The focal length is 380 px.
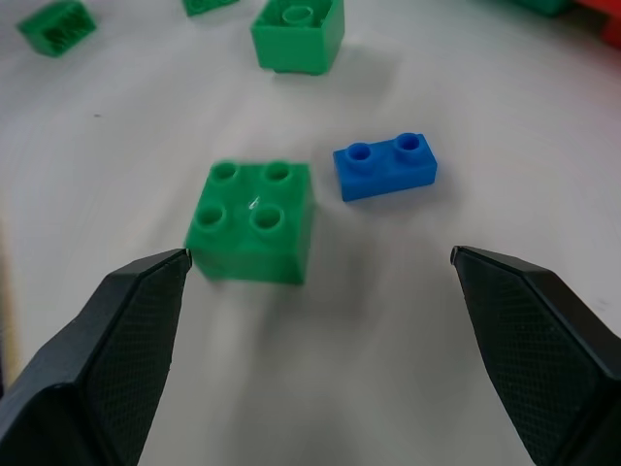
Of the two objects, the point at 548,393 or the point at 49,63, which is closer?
the point at 548,393

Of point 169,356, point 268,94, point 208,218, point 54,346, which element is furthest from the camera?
point 268,94

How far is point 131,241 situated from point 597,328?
0.13 meters

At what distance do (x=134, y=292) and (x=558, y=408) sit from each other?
0.249 feet

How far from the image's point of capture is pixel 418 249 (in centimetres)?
11.4

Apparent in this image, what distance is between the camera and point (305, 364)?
0.10m

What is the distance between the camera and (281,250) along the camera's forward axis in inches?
3.90

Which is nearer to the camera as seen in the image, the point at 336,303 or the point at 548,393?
the point at 548,393

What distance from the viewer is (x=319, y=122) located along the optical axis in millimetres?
153

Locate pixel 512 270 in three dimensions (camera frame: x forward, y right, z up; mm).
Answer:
(76, 42, -8)

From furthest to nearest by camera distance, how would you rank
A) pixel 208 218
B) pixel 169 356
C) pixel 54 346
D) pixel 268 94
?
1. pixel 268 94
2. pixel 208 218
3. pixel 169 356
4. pixel 54 346

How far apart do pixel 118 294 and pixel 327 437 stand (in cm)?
5.9

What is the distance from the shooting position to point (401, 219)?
4.78 inches

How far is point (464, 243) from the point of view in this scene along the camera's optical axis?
0.371 feet

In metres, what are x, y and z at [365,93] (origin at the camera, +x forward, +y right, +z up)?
(0.159, 0.025, 0.057)

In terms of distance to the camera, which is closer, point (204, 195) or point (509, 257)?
point (509, 257)

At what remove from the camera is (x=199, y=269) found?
115 mm

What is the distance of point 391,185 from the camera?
0.405 feet

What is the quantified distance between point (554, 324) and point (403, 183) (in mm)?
68

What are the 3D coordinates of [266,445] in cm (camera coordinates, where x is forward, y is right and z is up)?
(9.1, -0.9, -5.1)

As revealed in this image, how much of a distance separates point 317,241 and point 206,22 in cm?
15.6

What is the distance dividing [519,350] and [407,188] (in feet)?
0.22

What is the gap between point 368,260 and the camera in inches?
4.54
